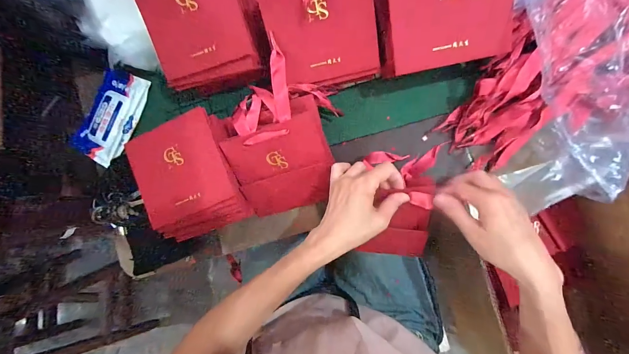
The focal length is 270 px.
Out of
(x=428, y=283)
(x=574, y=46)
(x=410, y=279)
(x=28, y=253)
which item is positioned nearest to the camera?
(x=574, y=46)

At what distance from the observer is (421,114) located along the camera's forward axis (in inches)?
15.66

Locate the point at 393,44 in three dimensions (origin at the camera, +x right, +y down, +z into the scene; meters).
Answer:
(0.101, -0.168, 0.339)

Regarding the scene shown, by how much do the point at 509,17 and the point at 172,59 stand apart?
0.443m

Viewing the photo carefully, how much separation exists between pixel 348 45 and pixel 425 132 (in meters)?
0.168

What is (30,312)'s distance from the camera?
71.9 centimetres

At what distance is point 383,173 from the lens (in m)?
0.314

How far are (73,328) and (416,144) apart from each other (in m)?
1.152

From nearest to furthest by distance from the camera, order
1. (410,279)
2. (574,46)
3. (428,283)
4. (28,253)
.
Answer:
1. (574,46)
2. (410,279)
3. (428,283)
4. (28,253)

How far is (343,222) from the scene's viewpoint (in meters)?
0.313

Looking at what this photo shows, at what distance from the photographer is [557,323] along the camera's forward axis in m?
0.272

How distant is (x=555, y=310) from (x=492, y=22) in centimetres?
32.4

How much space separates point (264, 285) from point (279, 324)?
15.9 centimetres

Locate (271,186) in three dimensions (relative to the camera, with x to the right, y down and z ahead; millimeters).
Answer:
(-66, 15, 405)

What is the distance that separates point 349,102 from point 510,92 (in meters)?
0.205

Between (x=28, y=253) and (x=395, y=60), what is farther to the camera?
(x=28, y=253)

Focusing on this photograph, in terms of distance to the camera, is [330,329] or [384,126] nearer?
[330,329]

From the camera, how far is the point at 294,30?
0.347 m

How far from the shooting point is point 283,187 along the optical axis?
0.409m

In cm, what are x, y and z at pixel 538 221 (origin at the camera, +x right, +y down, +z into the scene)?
(55.0, 10.9, 65.4)

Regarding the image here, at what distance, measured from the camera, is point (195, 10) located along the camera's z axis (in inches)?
14.28

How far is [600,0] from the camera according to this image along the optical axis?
0.285 m
